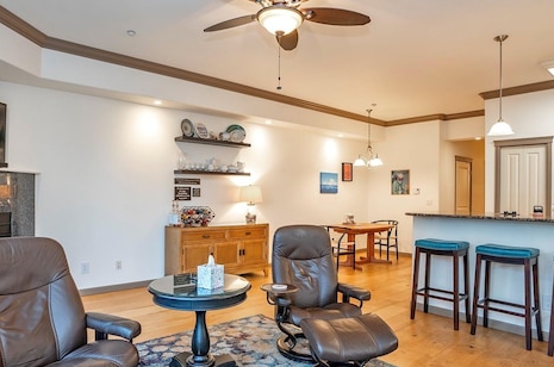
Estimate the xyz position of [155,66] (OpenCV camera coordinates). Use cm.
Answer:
(-150, -144, 481)

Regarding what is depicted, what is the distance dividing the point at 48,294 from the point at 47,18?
2.68m

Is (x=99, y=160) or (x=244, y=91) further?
(x=244, y=91)

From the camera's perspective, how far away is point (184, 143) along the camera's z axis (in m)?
5.57

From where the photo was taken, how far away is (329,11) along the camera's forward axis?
271cm

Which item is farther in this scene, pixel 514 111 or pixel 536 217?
pixel 514 111

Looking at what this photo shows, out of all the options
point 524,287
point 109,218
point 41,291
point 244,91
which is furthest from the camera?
point 244,91

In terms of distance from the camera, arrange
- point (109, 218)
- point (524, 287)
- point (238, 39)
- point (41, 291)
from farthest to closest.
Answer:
point (109, 218)
point (238, 39)
point (524, 287)
point (41, 291)

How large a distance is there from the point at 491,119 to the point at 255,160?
3704 mm

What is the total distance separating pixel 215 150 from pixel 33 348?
13.8ft

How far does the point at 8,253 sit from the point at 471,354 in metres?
3.38

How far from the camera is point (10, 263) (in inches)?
82.4

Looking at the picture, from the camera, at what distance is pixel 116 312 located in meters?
3.95

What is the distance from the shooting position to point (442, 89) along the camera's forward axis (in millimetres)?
6013

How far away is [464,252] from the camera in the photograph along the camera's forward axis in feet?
12.6

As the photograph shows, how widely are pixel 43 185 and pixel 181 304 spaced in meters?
2.97

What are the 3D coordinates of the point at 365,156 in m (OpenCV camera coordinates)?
(1.95, -0.58, 8.74)

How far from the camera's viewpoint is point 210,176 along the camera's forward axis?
5879mm

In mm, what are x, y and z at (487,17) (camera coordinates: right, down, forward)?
(1885, -1483, 3638)

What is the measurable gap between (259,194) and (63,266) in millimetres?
3953

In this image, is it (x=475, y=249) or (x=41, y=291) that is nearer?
(x=41, y=291)

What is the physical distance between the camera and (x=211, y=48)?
170 inches

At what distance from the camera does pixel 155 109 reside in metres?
5.30
